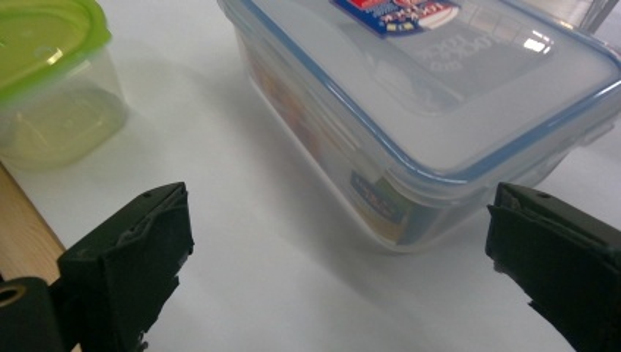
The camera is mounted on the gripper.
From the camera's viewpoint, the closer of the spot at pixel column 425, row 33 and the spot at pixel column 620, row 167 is the spot at pixel column 425, row 33.
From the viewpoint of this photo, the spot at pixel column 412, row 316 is 5.5 inches away.
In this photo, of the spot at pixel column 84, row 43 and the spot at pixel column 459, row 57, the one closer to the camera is the spot at pixel column 459, row 57.
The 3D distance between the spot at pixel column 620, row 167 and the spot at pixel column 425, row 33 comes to 5.9 inches.
